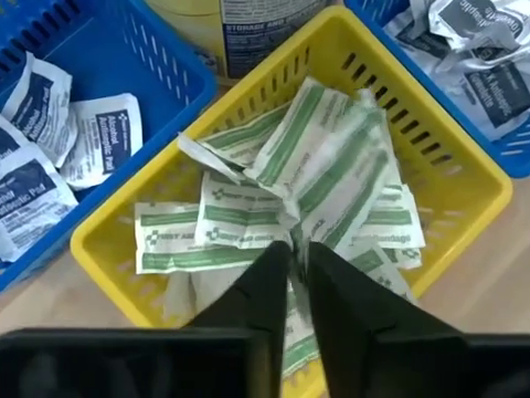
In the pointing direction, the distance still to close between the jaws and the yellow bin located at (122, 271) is 0.032 metres.
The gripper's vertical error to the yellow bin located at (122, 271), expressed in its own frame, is 0.022 metres down.
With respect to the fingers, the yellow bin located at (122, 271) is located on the left.
